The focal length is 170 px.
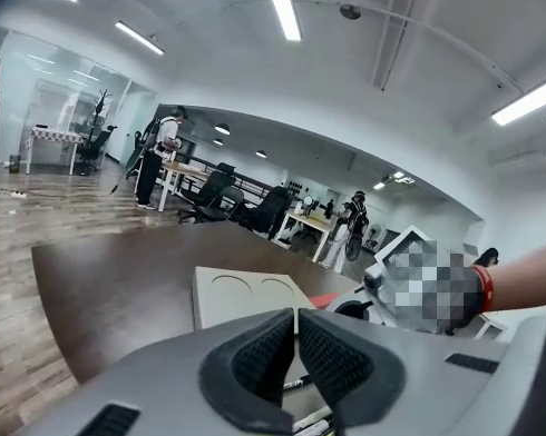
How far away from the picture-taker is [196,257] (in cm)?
45.5

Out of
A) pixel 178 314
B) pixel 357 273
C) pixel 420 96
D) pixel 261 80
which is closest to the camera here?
pixel 178 314

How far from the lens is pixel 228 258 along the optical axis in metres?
0.524

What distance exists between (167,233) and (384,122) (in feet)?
9.971

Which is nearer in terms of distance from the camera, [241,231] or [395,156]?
[241,231]

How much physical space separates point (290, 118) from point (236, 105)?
115.0cm

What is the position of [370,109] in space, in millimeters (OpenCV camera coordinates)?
(1495, -1770, 2164)

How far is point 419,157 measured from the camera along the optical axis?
77.17 inches

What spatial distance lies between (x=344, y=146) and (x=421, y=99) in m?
1.589

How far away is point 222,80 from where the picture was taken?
3003 mm

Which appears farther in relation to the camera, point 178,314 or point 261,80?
point 261,80

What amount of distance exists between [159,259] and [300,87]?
10.751 feet

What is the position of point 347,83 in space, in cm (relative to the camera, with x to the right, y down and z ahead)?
(116.6, -228.1, 224.0)

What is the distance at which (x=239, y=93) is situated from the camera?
9.494 feet

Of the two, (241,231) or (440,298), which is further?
(241,231)

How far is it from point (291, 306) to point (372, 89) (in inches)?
130.98

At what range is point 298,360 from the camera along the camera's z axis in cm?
23.1

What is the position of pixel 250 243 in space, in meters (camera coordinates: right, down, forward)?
(-0.100, 0.108, 0.724)

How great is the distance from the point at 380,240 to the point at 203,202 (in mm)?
4681

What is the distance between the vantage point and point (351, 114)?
227.2cm

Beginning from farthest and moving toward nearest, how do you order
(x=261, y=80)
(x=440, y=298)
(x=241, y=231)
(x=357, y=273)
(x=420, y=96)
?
(x=357, y=273)
(x=261, y=80)
(x=420, y=96)
(x=241, y=231)
(x=440, y=298)

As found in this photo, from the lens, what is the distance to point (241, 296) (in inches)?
11.82

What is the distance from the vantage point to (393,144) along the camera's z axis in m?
2.090
